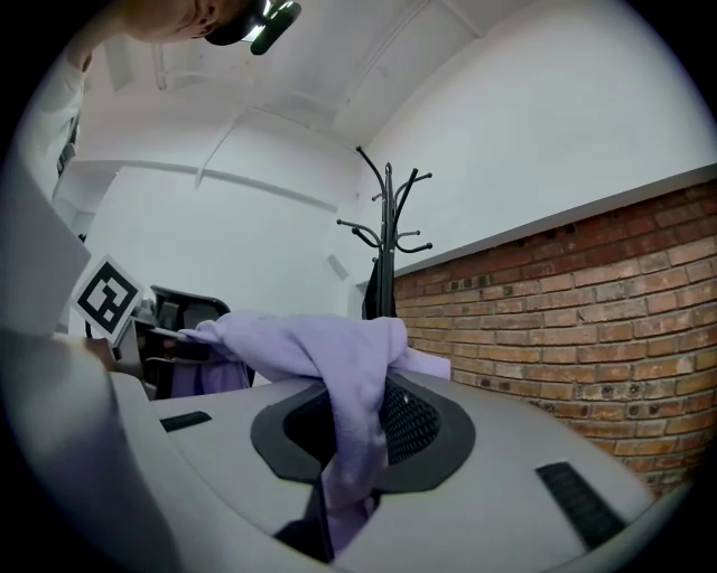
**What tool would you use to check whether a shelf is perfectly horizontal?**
A spirit level

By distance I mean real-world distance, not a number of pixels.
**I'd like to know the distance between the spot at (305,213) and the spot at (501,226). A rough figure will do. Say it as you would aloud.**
one hundred thirty-eight centimetres

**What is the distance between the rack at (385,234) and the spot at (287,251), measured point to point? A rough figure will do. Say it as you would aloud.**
ninety-eight centimetres

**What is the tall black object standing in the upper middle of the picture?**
A coat rack

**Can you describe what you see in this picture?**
A fisheye view of a white-walled room with a lilac cloth draped in front of the camera, a black coat stand, a brick lower wall on the right, a black-and-white square marker on the left and part of a person at the top left.

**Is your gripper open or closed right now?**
I can't tell for sure, because the jaws' position isn't clear in this view.

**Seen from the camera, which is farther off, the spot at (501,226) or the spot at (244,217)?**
the spot at (244,217)

